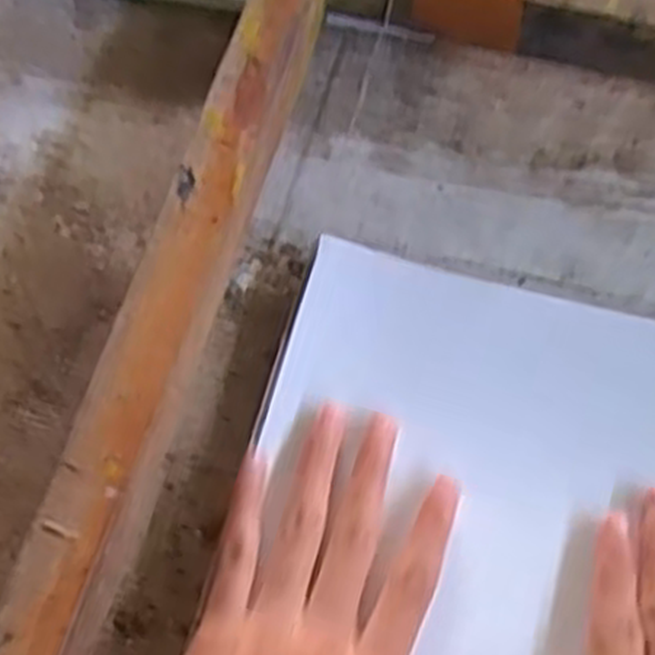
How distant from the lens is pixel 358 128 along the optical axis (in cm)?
46.3

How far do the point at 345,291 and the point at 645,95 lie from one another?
175mm

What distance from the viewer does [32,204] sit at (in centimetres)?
45.2

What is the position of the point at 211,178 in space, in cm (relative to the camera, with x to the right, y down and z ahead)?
(-4.6, -5.9, 39.9)

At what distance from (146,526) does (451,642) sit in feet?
0.395

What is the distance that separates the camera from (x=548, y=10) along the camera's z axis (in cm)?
43.7

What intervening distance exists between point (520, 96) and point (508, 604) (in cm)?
22.6

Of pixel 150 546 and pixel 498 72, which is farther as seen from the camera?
pixel 498 72

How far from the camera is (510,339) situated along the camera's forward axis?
0.419 meters

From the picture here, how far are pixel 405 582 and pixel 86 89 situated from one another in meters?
0.268

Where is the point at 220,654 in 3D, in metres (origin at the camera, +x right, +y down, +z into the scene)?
(-0.036, 0.109, 0.353)

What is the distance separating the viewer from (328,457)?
39.1cm

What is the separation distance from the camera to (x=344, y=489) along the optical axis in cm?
38.5

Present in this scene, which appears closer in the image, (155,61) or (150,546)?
(150,546)

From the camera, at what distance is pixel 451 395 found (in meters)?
0.411

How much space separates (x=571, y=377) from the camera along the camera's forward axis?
1.356 ft

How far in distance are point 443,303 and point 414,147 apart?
0.270ft

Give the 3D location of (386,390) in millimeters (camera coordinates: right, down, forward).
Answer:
(23, 24, 409)

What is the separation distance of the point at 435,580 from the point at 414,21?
243mm

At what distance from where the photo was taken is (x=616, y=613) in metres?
0.367
